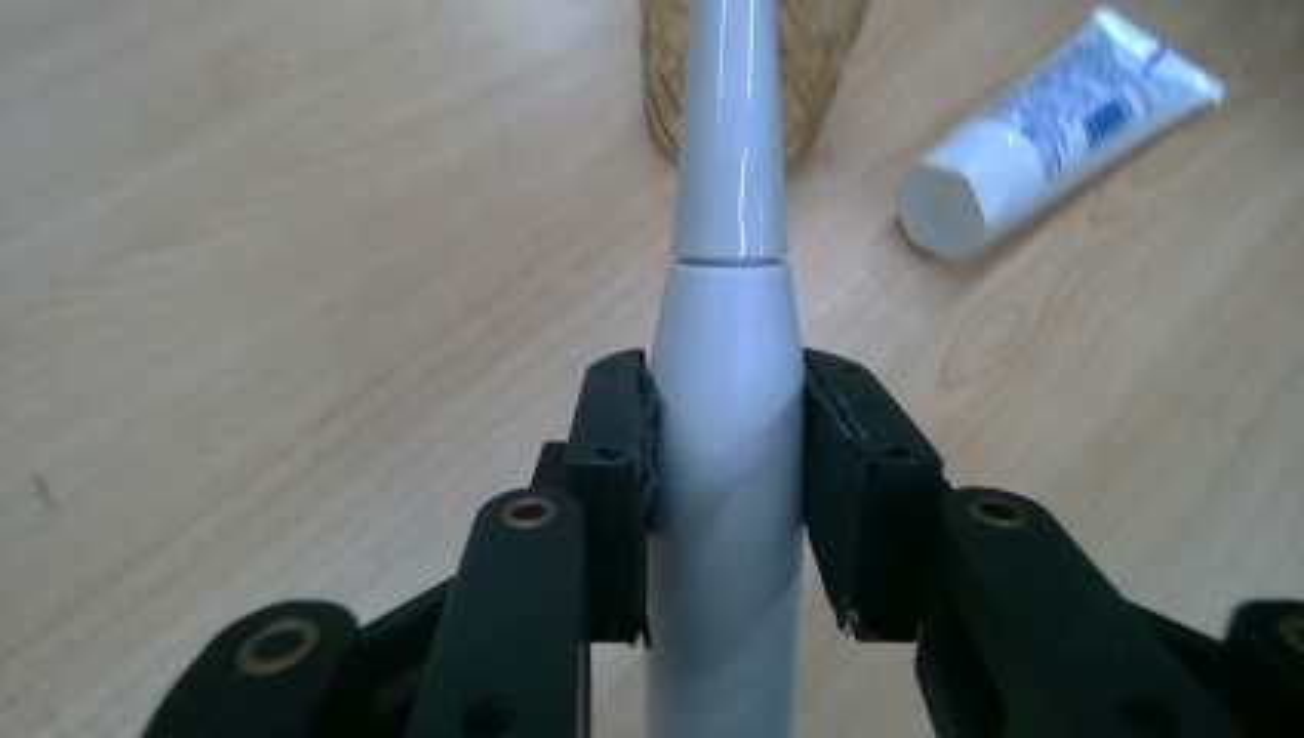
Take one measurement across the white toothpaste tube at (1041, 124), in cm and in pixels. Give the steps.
Actual size ≈ 4.5 cm
Opposite edges: (1015, 83), (1082, 186)
Size in pixels = √((1082 - 1015)² + (186 - 83)²) = 123 px
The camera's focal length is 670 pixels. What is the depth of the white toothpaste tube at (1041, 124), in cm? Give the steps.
Depth = focal length × actual size / size in pixels = 670 × 4.5 / 123 = 24.5 cm
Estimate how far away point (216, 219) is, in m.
0.249
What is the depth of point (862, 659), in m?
0.192
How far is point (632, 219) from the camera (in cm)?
25.2
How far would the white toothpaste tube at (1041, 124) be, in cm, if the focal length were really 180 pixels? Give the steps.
Depth = focal length × actual size / size in pixels = 180 × 4.5 / 123 = 6.6 cm
